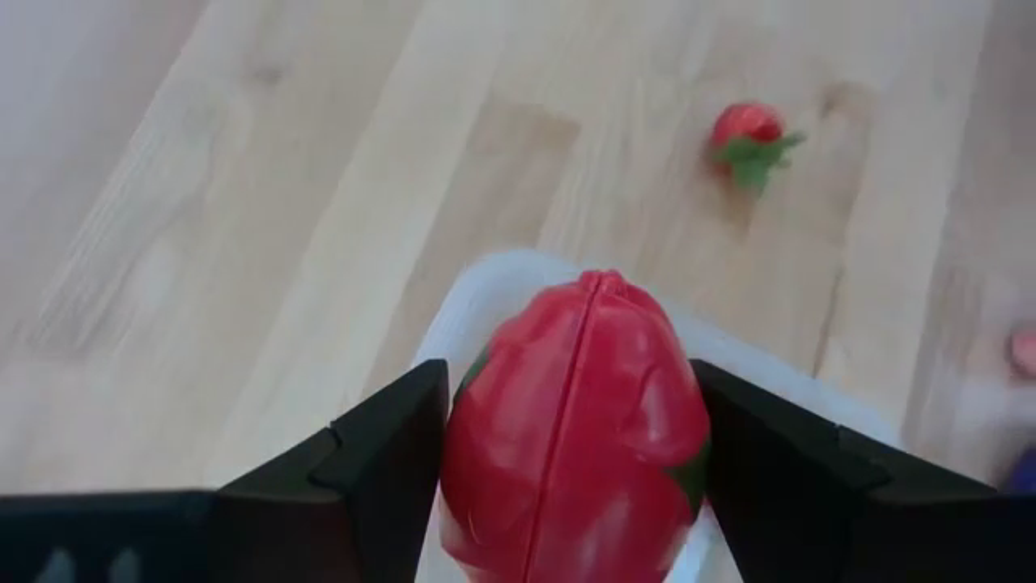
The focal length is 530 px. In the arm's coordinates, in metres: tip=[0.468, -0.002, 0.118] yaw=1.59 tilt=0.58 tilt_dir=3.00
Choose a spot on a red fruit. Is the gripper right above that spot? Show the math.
Red fruit: at (575, 428)
Spot straight below the gripper: (570, 387)
Offset right in the picture ≈ -0.005 m
Offset up in the picture ≈ -0.007 m
Picture right, in the arm's axes = (cos(yaw), sin(yaw)) = (cos(1.59), sin(1.59)) = (-0.019, 1.000)
Picture up, in the arm's axes = (-sin(yaw), cos(yaw)) = (-1.000, -0.019)
Move = offset right * picture right + offset up * picture up = -0.005 * (-0.019, 1.000) + (-0.007) * (-1.000, -0.019) = (0.007, -0.005) m
Target = tip + move = (0.468, -0.002) + (0.007, -0.005) = (0.475, -0.007) m
Distance to move = sqrt(0.007^2 + (-0.005)^2) = 0.009 m
Lined up (within 0.02 m)? 0.009 < 0.02, so yes
